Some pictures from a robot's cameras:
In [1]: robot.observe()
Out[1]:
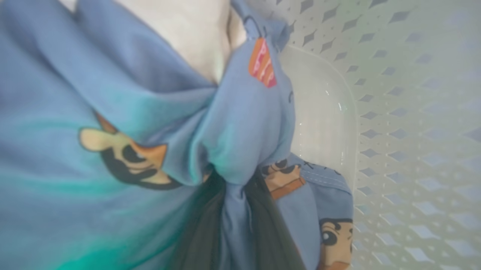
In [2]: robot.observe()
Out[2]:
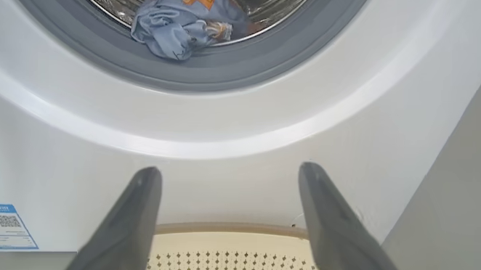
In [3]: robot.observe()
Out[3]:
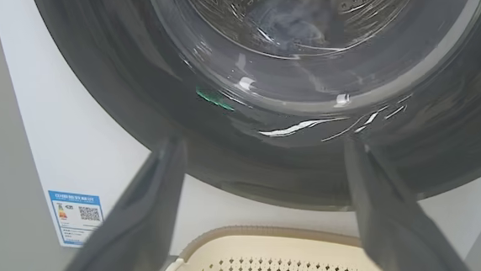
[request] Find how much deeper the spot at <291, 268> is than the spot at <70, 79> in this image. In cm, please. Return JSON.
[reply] {"answer_cm": 10.4}
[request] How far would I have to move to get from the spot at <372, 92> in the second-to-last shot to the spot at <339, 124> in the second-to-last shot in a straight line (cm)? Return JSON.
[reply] {"answer_cm": 4.5}
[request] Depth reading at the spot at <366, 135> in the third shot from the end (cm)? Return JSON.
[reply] {"answer_cm": 10.7}
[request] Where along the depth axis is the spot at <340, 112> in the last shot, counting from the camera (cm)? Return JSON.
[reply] {"answer_cm": 41.0}
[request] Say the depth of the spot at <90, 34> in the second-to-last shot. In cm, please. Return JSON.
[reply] {"answer_cm": 30.2}
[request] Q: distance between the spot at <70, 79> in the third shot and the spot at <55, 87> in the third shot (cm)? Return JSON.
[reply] {"answer_cm": 2.0}
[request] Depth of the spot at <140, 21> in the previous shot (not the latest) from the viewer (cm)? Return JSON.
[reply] {"answer_cm": 34.9}
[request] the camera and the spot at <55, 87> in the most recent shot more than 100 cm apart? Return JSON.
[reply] {"answer": false}
